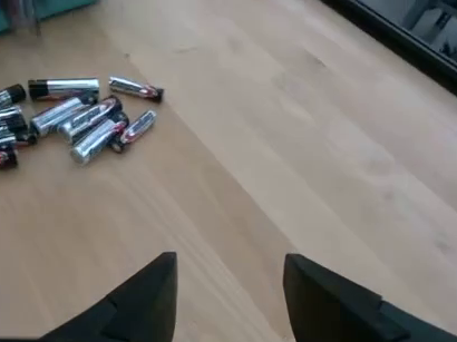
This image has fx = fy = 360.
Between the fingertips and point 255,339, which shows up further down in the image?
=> point 255,339
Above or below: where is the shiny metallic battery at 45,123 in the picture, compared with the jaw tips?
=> above
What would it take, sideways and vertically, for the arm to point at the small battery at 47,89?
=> left by 12.1 cm; up by 4.0 cm
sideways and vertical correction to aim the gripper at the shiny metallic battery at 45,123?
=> left by 11.4 cm; up by 2.1 cm
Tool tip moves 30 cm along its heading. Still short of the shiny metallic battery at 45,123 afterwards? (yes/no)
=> no
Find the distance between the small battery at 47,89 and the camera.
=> 25.8 cm
